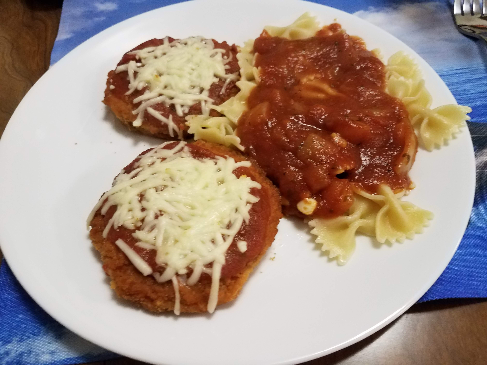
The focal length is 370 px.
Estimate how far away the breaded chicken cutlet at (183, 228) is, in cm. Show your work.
Opposite edges: (87, 217), (281, 217)
Actual span ≈ 9.7 cm
Span in pixels = 281 − 87 = 194 px
Depth = focal length × actual span / span in pixels = 370 × 9.7 / 194 = 18.5 cm
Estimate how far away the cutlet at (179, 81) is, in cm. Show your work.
Opposite edges: (105, 89), (239, 89)
Actual span ≈ 8.8 cm
Span in pixels = 239 − 105 = 134 px
Depth = focal length × actual span / span in pixels = 370 × 8.8 / 134 = 24.3 cm
